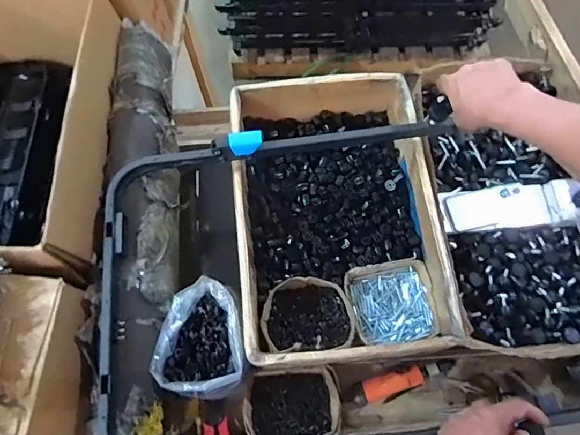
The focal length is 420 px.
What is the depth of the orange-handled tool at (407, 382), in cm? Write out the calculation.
Edge pixels: (348, 400), (455, 362)
True size across the view: about 21.9 cm
Size in pixels = sqrt((455 - 348)^2 + (400 - 362)^2) = 114 px
Distance from the camera = focal length * true size / size in pixels = 420 * 21.9 / 114 = 80.7 cm
